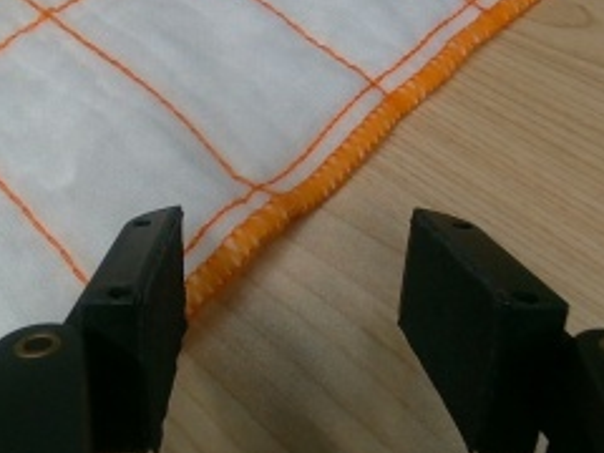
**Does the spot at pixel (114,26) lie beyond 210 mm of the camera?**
no

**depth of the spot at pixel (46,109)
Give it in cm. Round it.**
14 cm

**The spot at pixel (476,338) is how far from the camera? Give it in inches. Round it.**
3 in

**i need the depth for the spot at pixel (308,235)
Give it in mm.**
130 mm

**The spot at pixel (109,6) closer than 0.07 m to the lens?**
no

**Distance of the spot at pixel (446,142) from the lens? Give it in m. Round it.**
0.15 m

